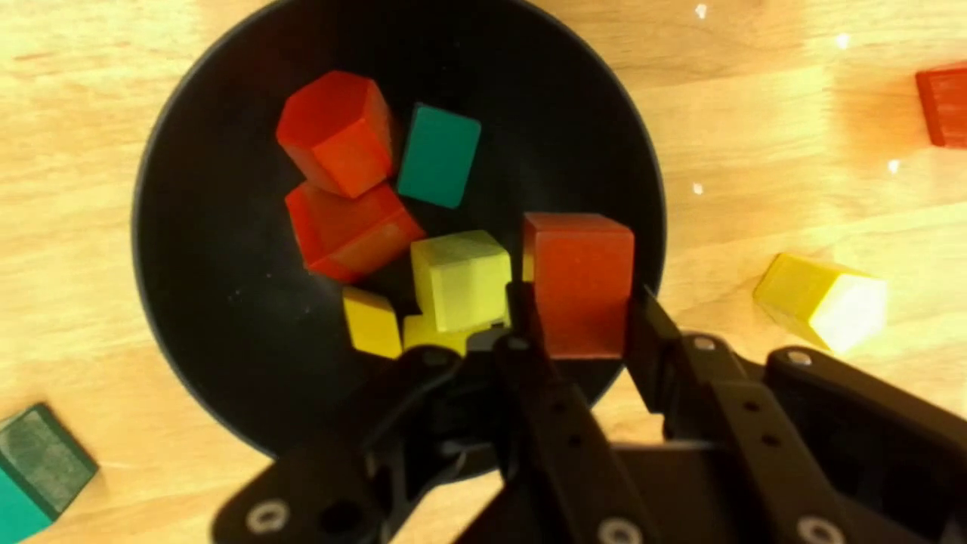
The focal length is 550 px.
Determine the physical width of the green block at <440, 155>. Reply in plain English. Around 2.5 cm, I'd say.
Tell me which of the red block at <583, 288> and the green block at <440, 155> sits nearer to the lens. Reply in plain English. Should be the red block.
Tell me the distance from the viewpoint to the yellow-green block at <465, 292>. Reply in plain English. I'd say 21.0 cm.
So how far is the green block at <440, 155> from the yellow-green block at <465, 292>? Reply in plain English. Just about 5.1 cm.
